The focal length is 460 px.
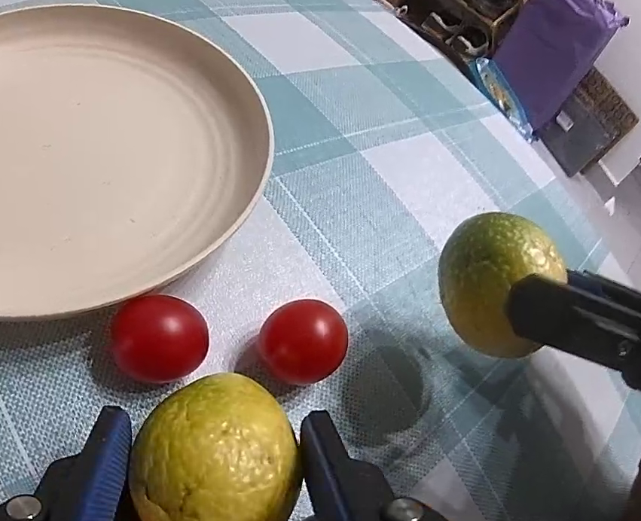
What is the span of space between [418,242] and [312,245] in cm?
7.0

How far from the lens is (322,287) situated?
0.217 meters

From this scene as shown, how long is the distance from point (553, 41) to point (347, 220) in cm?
156.7

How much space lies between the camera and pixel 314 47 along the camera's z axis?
347mm

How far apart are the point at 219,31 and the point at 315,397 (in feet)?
0.892

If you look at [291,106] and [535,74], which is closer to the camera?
[291,106]

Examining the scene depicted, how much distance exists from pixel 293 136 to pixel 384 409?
164 mm

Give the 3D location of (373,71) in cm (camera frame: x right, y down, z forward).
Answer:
(5.0, -15.5, 36.0)

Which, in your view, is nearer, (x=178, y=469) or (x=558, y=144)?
(x=178, y=469)

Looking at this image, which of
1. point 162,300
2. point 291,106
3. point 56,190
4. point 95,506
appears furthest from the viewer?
point 291,106

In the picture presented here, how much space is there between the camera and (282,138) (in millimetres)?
267

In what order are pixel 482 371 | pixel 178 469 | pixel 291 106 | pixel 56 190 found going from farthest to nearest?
pixel 291 106 > pixel 482 371 > pixel 56 190 > pixel 178 469

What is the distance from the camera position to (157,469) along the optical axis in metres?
0.100

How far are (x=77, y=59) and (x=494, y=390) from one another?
0.304 meters

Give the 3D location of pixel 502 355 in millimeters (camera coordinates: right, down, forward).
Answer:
(71, 34, 166)

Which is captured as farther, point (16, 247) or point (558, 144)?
point (558, 144)

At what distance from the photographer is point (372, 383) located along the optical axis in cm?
20.3

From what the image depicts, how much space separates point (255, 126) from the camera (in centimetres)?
22.8

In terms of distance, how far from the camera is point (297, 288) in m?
0.210

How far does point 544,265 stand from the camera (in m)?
0.153

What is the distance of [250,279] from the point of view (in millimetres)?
202

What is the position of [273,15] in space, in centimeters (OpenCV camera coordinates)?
(-3.0, -21.0, 35.8)

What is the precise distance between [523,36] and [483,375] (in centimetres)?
162.4
